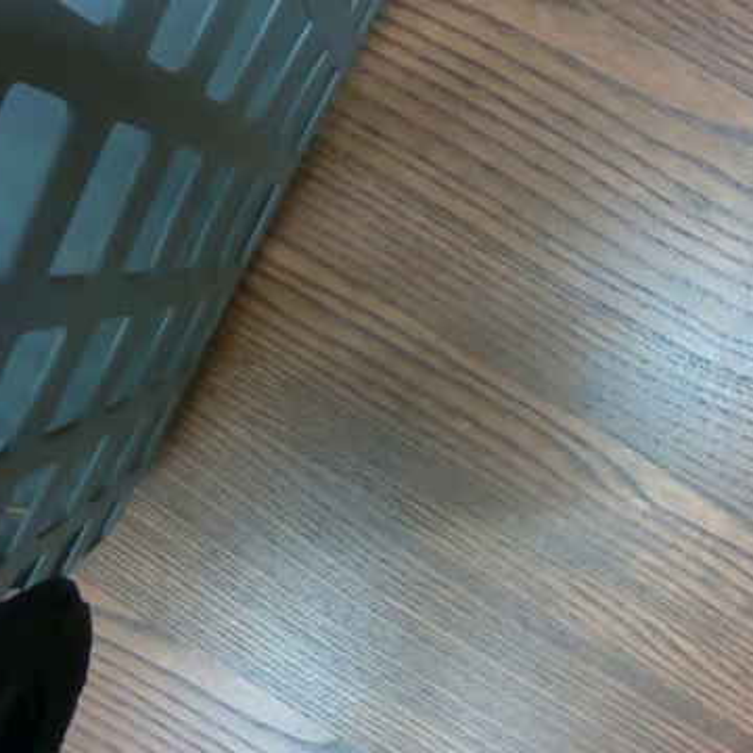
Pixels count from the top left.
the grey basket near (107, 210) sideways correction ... Left by 57 millimetres
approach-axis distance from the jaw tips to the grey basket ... 49 millimetres
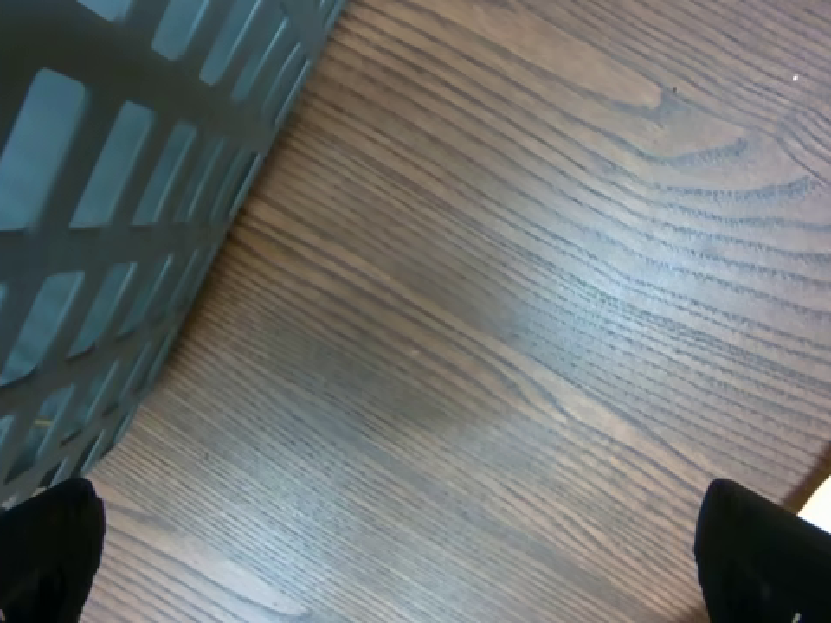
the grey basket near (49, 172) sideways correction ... Left by 58 millimetres
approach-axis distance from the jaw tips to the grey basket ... 26 millimetres
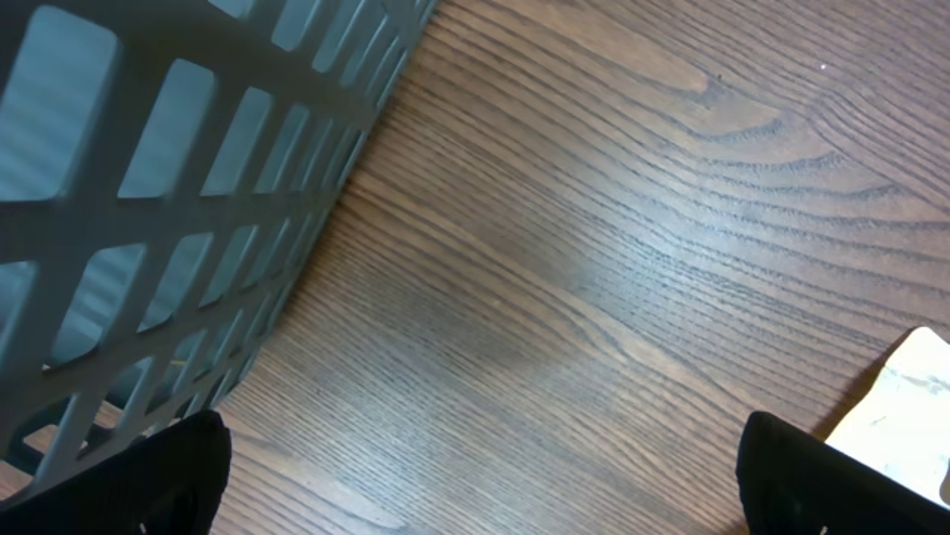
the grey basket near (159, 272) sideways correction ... Left by 71 millimetres
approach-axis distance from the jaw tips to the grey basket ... 25 millimetres
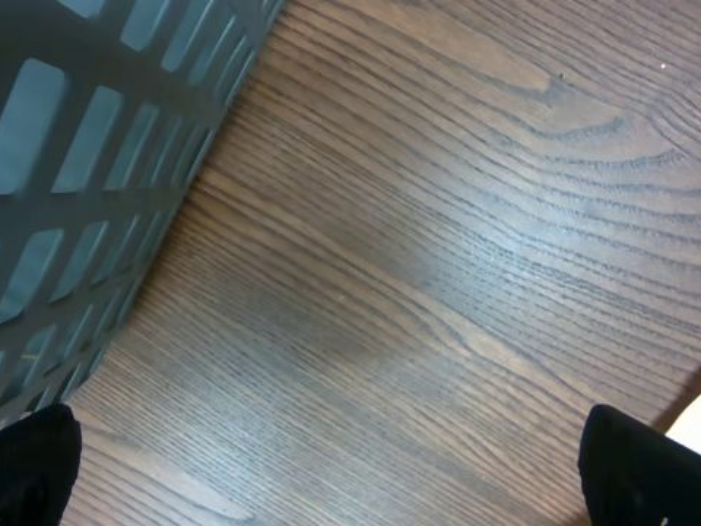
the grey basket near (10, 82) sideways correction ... Left by 50 millimetres
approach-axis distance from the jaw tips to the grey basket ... 11 millimetres
